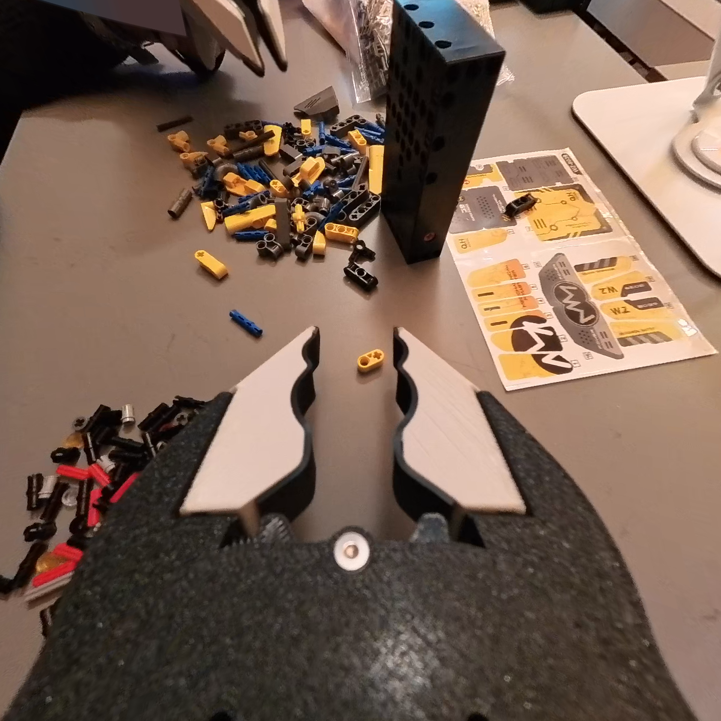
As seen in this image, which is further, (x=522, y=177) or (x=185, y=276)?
(x=522, y=177)

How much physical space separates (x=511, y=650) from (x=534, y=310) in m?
0.186

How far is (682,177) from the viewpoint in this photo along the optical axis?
232 mm

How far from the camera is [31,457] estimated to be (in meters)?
0.153

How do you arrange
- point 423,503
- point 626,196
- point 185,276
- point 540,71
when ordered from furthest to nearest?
point 540,71
point 626,196
point 185,276
point 423,503

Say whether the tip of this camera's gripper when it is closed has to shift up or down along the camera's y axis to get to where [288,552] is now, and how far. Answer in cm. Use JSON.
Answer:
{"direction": "down", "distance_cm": 4.7}

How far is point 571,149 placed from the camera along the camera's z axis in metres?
0.253

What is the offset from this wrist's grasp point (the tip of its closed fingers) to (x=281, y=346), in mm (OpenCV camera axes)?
(-47, 6, 27)

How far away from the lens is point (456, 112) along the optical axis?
125mm

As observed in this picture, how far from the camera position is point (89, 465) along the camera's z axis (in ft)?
0.487

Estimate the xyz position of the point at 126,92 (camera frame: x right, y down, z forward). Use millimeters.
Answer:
(-222, -254, 287)

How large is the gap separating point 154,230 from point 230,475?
0.223 metres

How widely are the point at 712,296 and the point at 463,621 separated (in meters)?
0.268

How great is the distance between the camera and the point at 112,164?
0.245m

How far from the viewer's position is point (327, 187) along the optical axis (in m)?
0.215

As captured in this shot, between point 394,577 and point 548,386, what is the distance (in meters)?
0.157

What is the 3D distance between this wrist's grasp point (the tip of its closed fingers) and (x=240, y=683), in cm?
12.8

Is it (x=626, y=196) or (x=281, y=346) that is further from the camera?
(x=626, y=196)

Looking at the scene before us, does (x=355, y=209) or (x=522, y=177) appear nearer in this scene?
(x=355, y=209)

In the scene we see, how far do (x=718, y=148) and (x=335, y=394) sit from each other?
34.5 centimetres

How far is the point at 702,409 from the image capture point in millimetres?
163

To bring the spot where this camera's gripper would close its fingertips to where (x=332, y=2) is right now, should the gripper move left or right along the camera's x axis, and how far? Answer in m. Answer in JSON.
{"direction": "left", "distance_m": 0.030}

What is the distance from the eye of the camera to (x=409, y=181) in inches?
6.45

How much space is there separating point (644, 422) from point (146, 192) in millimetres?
361

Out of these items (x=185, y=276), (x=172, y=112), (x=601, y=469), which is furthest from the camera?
(x=172, y=112)

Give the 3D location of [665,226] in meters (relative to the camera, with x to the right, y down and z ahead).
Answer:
(0.219, -0.097, 0.218)

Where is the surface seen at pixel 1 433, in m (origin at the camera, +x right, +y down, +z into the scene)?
(-0.188, 0.038, 0.158)
